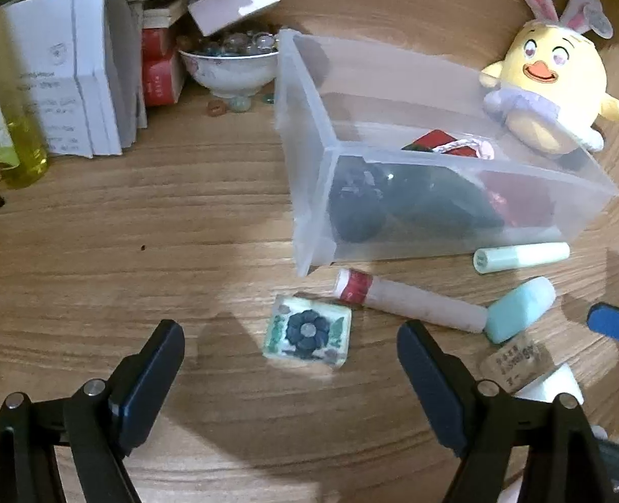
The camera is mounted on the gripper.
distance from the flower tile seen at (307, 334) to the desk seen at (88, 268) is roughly 12.3 cm
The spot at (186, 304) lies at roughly 14.0 cm from the camera.
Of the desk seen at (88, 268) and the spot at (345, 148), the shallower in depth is the spot at (345, 148).
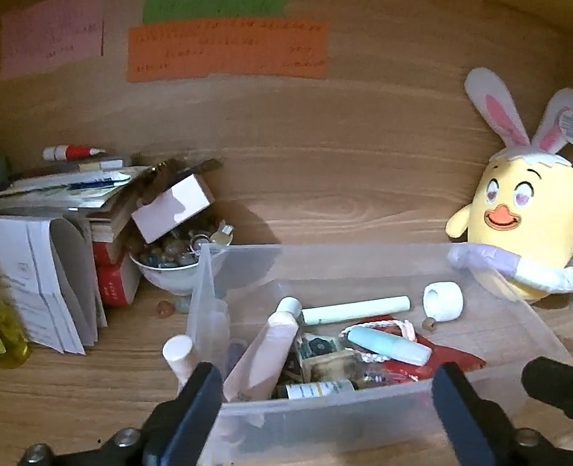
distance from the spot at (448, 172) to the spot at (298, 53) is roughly 23.5 cm
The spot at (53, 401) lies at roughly 21.8 cm from the camera.
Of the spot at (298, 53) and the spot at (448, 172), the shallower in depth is the spot at (298, 53).
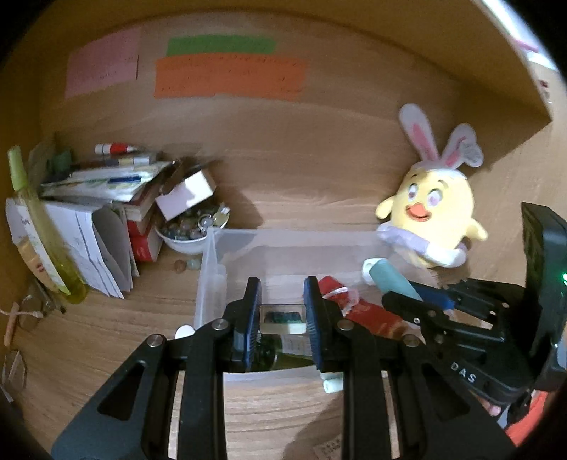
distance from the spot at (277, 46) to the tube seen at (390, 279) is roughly 30.5 cm
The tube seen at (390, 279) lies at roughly 16.7 cm from the camera.
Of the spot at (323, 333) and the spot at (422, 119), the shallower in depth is the spot at (323, 333).
